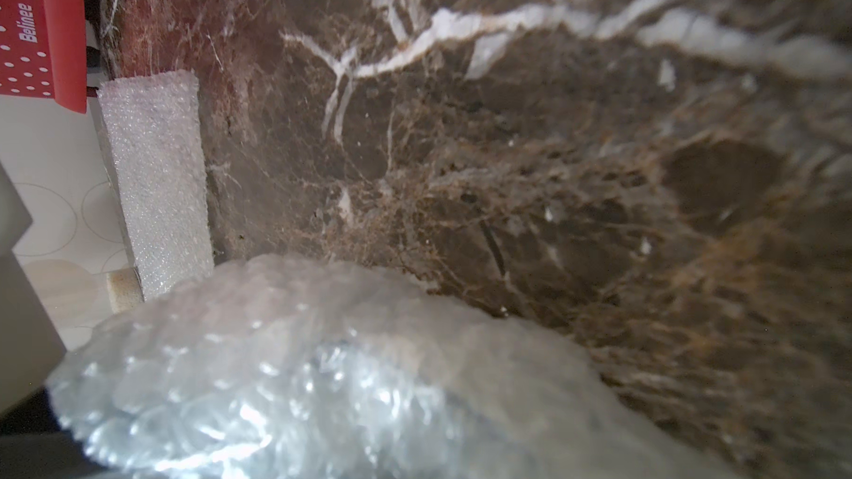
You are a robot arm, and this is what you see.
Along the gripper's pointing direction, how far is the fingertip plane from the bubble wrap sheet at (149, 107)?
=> approx. 0.217 metres
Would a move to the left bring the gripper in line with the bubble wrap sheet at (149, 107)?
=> yep
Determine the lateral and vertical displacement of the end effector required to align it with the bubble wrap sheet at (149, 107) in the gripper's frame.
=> 0.210 metres left and 0.082 metres up
